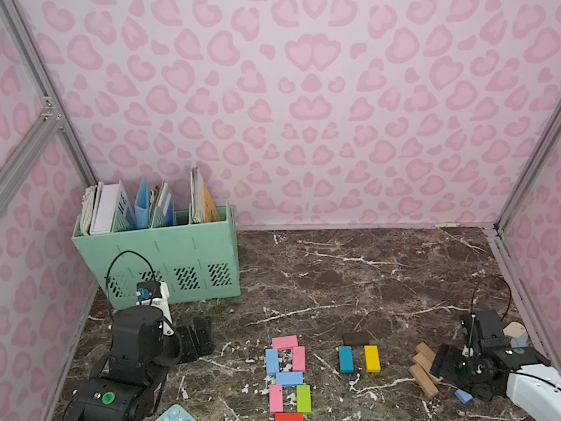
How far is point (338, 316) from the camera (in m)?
1.037
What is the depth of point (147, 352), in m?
0.558
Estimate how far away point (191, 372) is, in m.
0.943
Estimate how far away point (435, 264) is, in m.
1.147
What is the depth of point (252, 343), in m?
0.992
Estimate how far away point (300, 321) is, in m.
1.031
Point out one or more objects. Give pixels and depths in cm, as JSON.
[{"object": "dark brown block", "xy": [350, 338], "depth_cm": 99.3}, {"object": "green block", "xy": [303, 393], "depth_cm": 90.3}, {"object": "red block", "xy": [285, 420], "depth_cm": 86.7}, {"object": "mint green file organizer", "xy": [197, 260], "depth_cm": 95.4}]
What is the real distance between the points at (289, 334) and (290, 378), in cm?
11.6
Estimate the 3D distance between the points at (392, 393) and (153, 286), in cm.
58.3
